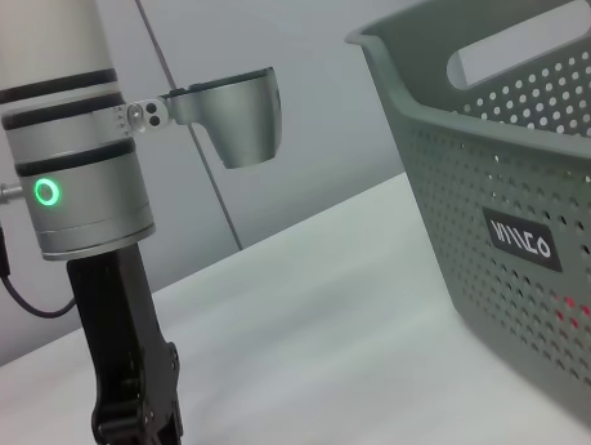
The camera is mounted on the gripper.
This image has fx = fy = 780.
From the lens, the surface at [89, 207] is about 14 inches away.
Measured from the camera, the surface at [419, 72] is 19 inches away.
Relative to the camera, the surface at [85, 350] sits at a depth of 28 inches.
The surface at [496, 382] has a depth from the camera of 17 inches.
